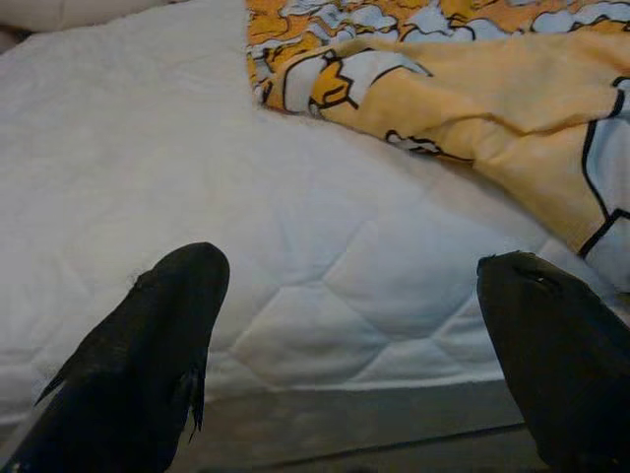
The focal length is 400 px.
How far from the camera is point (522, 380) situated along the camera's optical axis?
0.264 ft

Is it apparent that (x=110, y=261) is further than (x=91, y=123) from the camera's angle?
No

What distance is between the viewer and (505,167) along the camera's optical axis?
342mm

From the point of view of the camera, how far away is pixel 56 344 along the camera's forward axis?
366 mm

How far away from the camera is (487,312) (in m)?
0.095

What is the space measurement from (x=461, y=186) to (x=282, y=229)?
17.6cm

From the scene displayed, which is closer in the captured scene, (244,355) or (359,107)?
(244,355)

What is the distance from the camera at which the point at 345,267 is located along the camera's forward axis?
367 millimetres

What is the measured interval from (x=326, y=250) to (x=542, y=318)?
0.303m

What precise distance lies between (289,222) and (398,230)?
0.345 ft

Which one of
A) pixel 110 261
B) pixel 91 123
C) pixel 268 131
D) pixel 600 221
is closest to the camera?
pixel 600 221

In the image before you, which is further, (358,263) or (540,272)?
(358,263)

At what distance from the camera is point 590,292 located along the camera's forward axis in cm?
7.5

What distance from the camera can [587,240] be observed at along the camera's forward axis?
33.2 centimetres

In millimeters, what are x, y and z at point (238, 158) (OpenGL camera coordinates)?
(-98, 97, -486)

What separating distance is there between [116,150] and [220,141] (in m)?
0.160

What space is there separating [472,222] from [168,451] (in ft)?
1.108

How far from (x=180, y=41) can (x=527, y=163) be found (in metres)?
0.794

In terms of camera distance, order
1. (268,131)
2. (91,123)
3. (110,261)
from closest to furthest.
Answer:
1. (110,261)
2. (268,131)
3. (91,123)

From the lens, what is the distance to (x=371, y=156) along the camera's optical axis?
436 mm

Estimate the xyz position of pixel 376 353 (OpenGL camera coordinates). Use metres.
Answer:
(0.052, -0.105, -0.370)

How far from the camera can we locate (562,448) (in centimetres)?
6.9

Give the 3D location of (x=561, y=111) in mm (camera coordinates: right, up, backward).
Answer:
(209, 110, -347)
